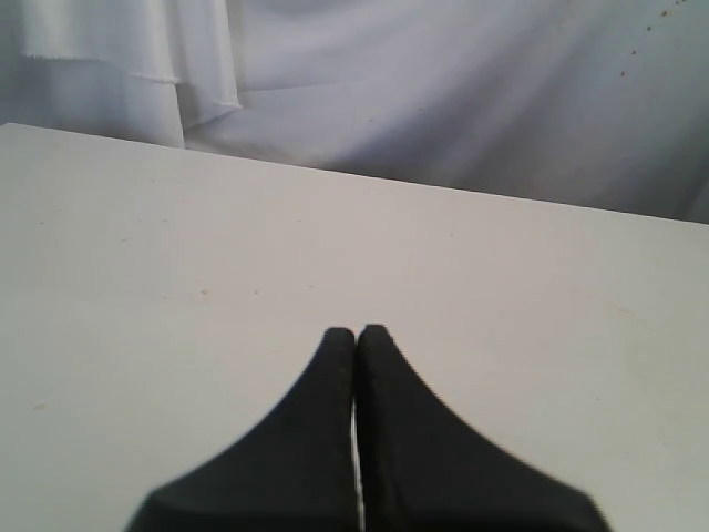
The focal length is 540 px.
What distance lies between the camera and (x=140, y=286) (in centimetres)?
45.3

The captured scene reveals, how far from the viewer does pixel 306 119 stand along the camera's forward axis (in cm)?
84.6

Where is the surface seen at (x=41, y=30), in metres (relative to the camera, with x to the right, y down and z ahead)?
(-0.415, -0.281, 0.735)

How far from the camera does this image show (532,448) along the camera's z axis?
1.143 ft

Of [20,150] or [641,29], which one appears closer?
[20,150]

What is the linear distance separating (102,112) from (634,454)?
2.566ft

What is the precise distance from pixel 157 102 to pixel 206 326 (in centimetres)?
48.0

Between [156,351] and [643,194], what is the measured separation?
30.82 inches

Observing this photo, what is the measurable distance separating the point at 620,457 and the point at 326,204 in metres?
0.381

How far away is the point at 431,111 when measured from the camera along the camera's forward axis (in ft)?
2.681

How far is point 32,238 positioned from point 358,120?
1.588 feet

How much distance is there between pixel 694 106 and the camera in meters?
0.798

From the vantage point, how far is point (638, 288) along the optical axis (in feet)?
1.730

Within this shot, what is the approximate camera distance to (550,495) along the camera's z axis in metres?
0.058

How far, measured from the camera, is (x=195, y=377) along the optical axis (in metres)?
0.371

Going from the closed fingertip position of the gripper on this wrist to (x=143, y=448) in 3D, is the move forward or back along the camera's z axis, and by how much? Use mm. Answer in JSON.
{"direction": "forward", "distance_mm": 201}

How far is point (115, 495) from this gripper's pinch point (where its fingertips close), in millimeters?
239

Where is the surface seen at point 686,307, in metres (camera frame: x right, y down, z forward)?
(0.308, 0.061, 0.509)

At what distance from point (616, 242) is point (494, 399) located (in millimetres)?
319

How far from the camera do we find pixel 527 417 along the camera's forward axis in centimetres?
37.0

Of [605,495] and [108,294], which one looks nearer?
[605,495]

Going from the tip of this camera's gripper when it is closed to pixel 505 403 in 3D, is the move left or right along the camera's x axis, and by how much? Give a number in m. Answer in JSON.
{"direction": "right", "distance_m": 0.104}

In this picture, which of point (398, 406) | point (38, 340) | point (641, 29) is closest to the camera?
point (398, 406)

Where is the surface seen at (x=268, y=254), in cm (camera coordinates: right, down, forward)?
(-7.9, 1.2, 51.5)

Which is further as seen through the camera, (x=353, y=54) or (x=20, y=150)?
(x=353, y=54)

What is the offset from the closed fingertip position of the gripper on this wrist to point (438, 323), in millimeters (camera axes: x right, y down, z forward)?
(69, 35, 330)

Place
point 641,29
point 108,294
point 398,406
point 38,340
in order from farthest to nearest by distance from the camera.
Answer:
1. point 641,29
2. point 108,294
3. point 38,340
4. point 398,406
